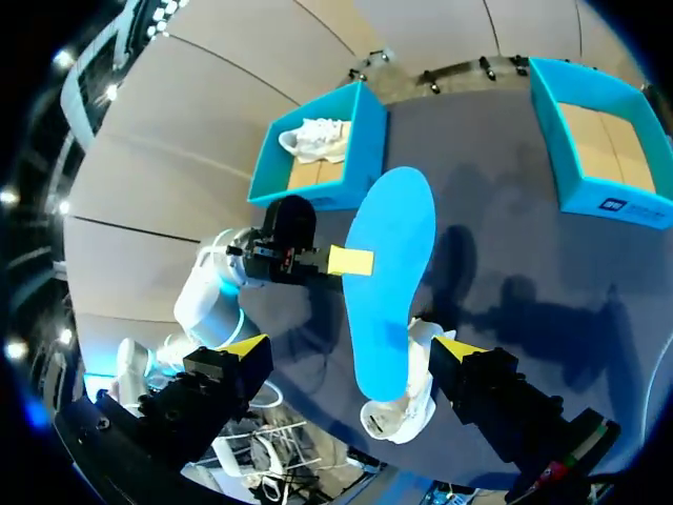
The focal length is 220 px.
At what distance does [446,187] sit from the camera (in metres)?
0.418

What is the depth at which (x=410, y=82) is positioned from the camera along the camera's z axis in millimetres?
1376

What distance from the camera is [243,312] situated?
359mm

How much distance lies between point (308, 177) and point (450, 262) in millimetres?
498

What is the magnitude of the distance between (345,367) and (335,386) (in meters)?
0.069

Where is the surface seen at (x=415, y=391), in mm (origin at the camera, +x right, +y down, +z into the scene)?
(107, 221, 309)

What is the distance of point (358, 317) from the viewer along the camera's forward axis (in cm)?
20.8

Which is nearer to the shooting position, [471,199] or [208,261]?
[208,261]

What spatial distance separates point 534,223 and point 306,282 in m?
0.412

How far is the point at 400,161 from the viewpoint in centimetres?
48.7

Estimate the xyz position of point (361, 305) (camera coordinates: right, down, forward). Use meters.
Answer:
(0.009, 0.044, 0.206)

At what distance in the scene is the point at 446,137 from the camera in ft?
1.390

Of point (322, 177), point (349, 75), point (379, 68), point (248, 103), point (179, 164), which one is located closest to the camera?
point (322, 177)

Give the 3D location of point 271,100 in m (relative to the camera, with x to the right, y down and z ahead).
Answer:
(-0.685, -1.360, 1.457)

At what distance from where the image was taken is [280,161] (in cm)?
67.7

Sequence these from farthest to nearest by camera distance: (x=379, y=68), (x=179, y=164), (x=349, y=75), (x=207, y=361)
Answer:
(x=349, y=75) → (x=379, y=68) → (x=179, y=164) → (x=207, y=361)

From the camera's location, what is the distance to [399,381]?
203 mm

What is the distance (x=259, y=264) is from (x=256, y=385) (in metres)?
0.190

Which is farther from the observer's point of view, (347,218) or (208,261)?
(347,218)

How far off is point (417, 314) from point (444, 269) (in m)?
0.102

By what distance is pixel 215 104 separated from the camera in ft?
3.726

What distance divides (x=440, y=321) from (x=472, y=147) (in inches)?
14.76
